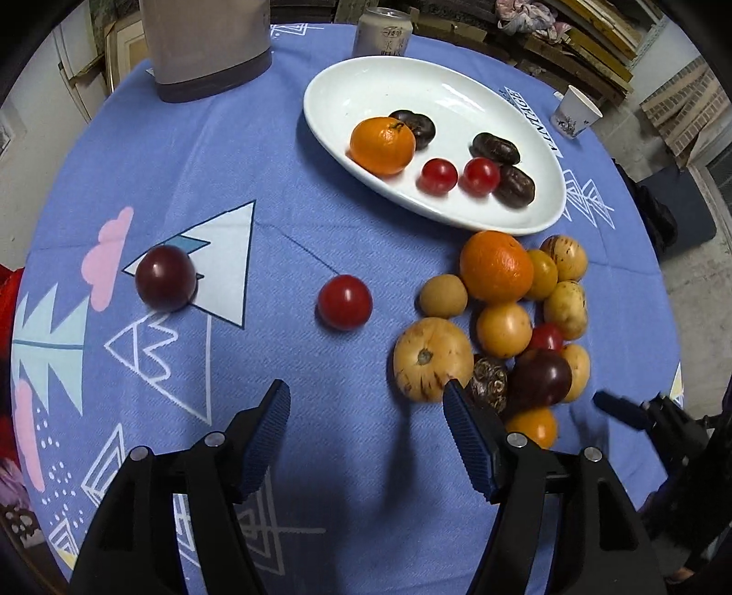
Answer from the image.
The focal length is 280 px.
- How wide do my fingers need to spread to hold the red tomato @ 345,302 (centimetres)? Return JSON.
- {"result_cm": 3.0}
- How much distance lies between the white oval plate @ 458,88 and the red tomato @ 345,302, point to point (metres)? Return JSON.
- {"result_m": 0.312}
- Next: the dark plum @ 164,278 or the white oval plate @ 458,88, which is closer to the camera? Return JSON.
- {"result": "dark plum"}
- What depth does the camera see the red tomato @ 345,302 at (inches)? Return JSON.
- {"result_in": 5.8}
